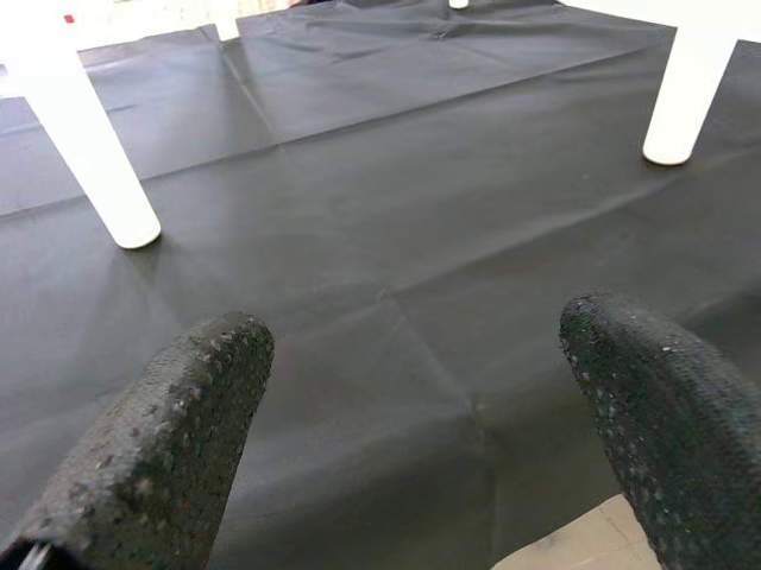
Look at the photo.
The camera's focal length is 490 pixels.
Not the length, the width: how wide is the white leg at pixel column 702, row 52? ~2.7 centimeters
